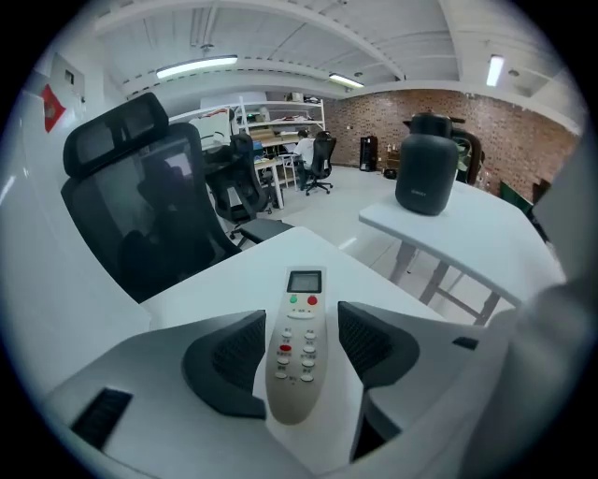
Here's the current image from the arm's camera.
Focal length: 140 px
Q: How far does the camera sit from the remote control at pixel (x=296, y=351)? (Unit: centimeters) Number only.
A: 7.7
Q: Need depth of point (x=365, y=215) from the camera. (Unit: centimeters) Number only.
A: 28.3
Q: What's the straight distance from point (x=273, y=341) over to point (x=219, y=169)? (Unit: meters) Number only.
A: 1.248
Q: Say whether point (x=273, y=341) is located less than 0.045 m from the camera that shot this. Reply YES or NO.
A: NO
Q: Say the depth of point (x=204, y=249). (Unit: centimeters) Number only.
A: 43.6
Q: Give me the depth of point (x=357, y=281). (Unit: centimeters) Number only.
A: 14.4
